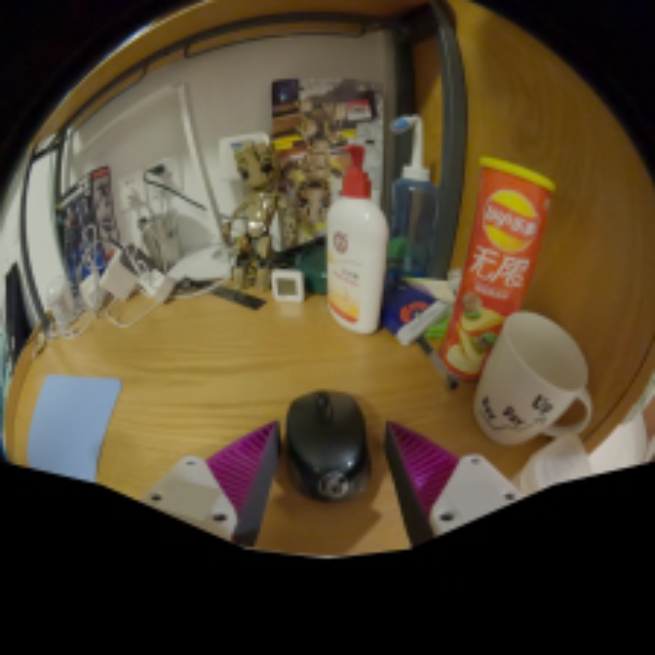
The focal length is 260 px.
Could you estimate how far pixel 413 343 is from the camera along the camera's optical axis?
285mm

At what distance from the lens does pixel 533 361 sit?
185 mm

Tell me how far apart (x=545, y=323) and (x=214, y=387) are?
328 mm

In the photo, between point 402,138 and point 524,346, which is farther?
point 402,138

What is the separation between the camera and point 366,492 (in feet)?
0.522

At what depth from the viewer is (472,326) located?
0.206 meters

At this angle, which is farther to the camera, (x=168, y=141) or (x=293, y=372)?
(x=168, y=141)

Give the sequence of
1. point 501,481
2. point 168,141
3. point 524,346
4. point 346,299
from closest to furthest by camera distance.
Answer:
point 501,481
point 524,346
point 346,299
point 168,141

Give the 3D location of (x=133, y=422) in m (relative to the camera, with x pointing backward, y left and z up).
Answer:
(-0.192, 0.204, -0.100)

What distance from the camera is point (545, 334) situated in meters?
0.170

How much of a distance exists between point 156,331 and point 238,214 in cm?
23.3

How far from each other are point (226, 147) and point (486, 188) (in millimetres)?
420

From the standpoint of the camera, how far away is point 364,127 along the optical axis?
0.333 meters

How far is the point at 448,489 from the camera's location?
0.077 metres

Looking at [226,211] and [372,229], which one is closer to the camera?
[372,229]

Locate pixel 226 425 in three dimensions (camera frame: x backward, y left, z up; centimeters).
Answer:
(-20.4, 9.1, -8.8)

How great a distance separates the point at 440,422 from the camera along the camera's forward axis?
0.203 meters

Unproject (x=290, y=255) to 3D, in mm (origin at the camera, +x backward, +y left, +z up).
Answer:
(-421, 63, 120)

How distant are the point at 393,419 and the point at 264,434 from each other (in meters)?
0.119

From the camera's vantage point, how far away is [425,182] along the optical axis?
0.974 ft

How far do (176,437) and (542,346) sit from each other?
0.351 m

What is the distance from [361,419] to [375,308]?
5.34 inches

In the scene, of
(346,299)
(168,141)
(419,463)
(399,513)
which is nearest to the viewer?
(419,463)
